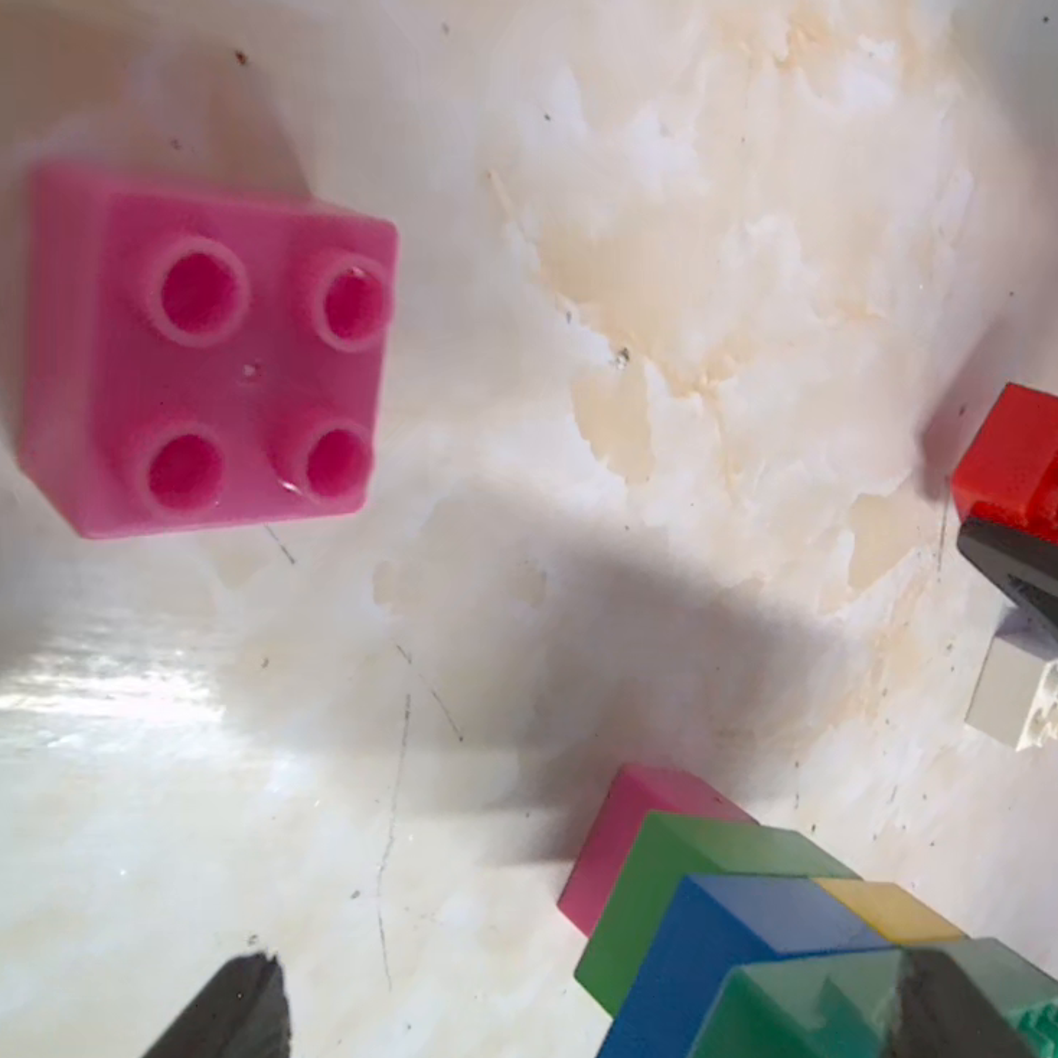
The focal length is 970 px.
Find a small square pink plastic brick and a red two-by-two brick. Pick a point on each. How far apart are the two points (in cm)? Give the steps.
Small square pink plastic brick: at (206, 307), depth ≈ 9.0 cm
Red two-by-two brick: at (1022, 482), depth ≈ 23.4 cm
Gap in the image plane ≈ 14.3 cm
Depth gap = 23.4 - 9.0 = 14.4 cm
Total distance = sqrt(gap in the image plane^2 + depth gap^2) = sqrt(14.3^2 + 14.4^2) = 20.3 cm
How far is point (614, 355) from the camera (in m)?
0.161
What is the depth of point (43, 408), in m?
0.096
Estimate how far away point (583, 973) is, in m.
0.174
